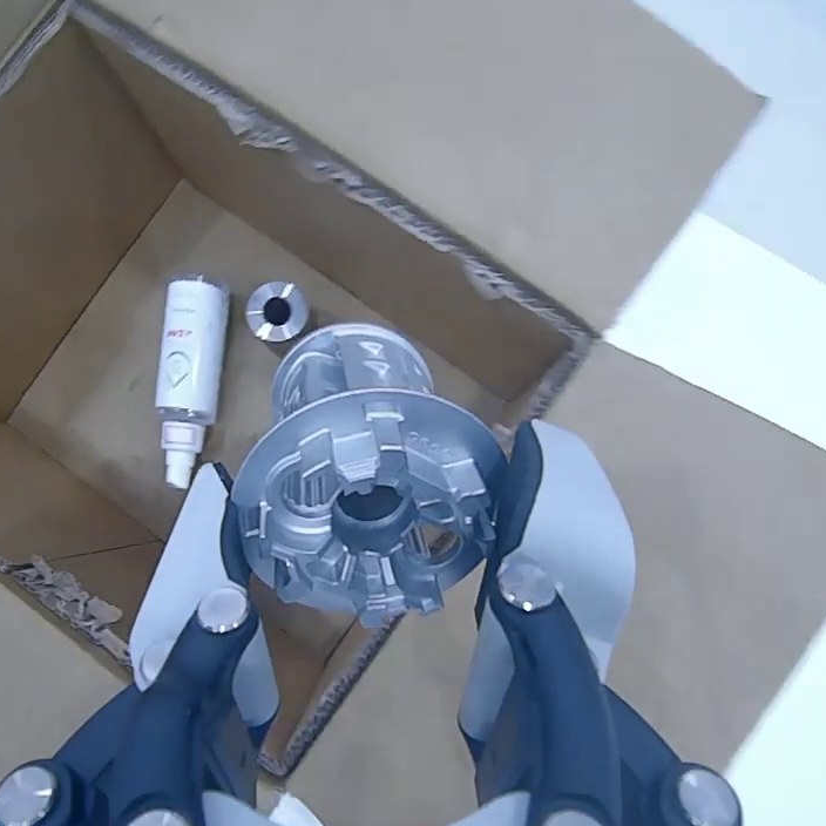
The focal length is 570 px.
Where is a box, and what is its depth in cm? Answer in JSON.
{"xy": [316, 20], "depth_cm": 26.5}
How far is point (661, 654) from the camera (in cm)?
20.5
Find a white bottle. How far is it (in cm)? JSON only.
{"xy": [194, 353], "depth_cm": 37.0}
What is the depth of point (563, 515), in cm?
9.7
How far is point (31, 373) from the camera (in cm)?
40.8
